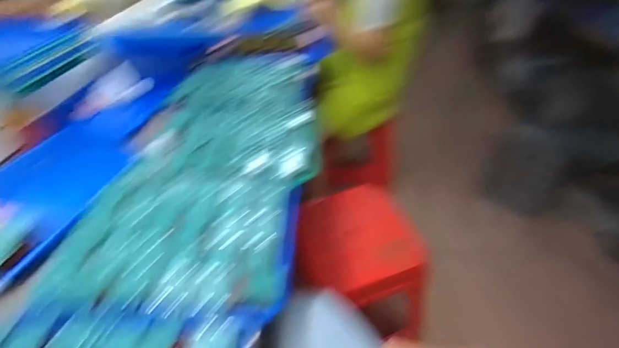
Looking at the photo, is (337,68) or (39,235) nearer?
(39,235)

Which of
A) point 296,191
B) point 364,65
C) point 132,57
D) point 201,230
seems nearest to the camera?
point 201,230

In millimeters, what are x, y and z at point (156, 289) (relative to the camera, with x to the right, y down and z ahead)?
(-189, 143, 397)

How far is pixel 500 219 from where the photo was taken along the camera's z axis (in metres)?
1.529

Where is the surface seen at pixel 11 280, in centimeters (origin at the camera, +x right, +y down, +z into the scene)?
(-41.4, 14.8, 44.6)

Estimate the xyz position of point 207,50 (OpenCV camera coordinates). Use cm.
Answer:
(-33.9, -41.2, 107.1)

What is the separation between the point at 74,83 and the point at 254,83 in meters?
0.453

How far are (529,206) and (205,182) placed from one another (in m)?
1.342

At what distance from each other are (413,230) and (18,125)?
98.7 centimetres

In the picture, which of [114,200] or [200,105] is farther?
[200,105]

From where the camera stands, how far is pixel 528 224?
1.395 m

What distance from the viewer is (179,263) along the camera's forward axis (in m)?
0.423

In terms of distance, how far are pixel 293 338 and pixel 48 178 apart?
1.898ft

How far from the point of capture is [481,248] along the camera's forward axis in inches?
67.02

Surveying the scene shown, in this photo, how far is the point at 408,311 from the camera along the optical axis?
932 mm

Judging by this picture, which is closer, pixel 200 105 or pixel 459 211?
pixel 200 105

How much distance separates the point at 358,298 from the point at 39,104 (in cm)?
99.2

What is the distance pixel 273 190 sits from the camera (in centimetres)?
52.3

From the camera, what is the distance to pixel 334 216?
1085 millimetres

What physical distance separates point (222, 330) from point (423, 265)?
0.668 m

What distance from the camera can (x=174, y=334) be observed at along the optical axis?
356 millimetres

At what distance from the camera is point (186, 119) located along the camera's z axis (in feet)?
2.474

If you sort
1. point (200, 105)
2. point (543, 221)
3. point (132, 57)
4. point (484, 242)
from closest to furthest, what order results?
point (200, 105), point (132, 57), point (543, 221), point (484, 242)
